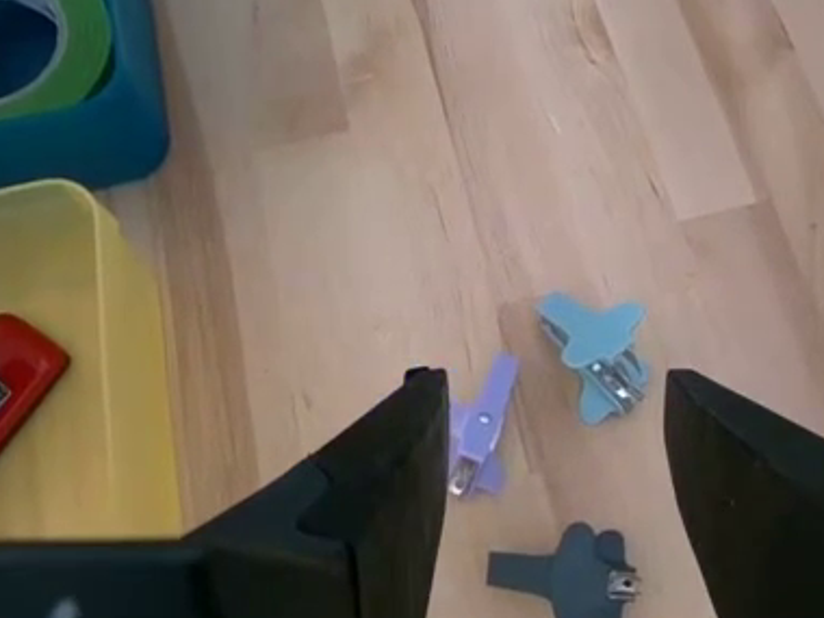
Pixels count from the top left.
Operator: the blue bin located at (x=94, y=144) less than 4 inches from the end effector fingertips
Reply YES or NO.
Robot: NO
